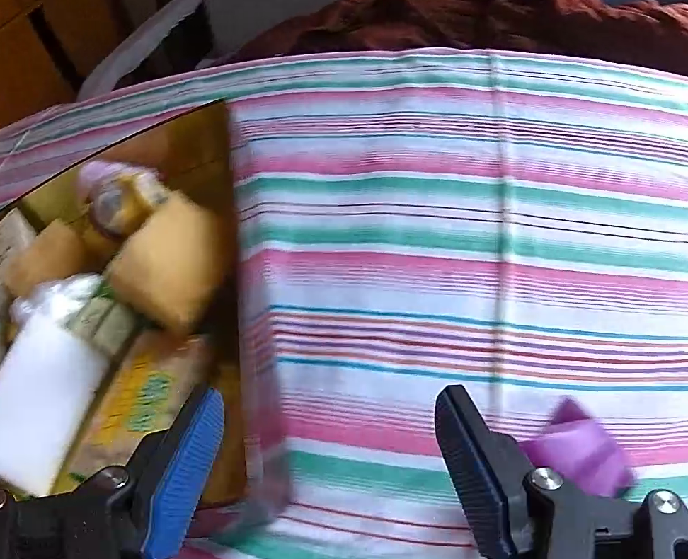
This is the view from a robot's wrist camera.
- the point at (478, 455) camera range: 8.5 centimetres
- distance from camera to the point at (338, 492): 18.0 centimetres
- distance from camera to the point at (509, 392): 19.4 centimetres
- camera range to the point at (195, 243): 22.7 centimetres
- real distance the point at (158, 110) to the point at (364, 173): 28.6 centimetres
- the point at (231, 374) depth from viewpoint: 22.5 centimetres
